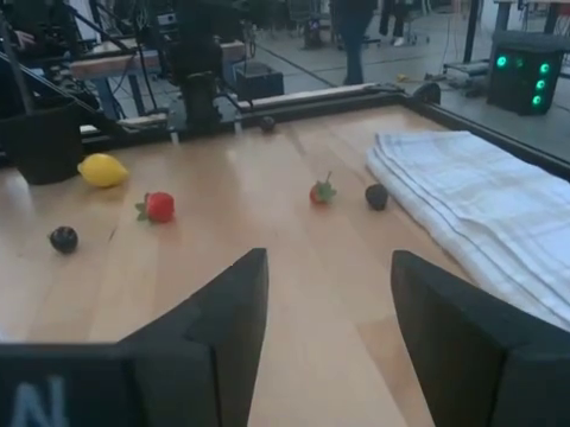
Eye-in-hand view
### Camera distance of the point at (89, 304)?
Roughly 32.0 cm

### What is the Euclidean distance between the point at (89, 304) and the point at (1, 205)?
Roughly 29.1 cm

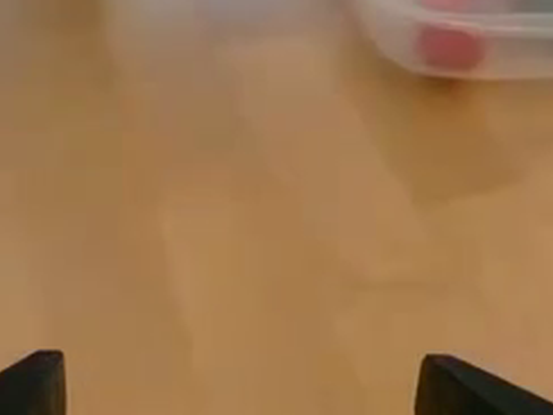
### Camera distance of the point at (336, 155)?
Roughly 29.2 cm

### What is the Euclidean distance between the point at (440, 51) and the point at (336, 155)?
Roughly 7.0 cm

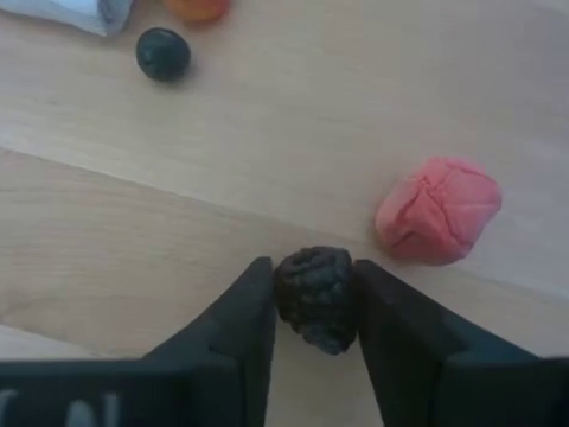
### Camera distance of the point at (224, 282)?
Roughly 11.2 cm

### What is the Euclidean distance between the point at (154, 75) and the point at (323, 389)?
Roughly 10.4 cm

